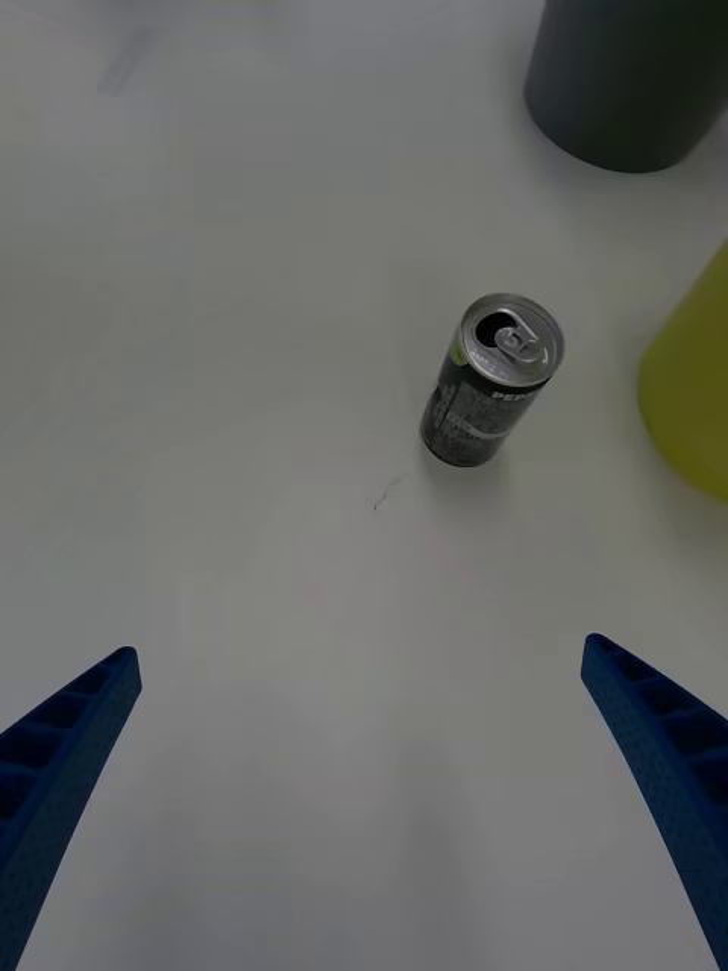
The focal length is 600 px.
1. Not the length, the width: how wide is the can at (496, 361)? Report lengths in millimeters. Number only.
47
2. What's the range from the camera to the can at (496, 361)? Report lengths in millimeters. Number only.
278
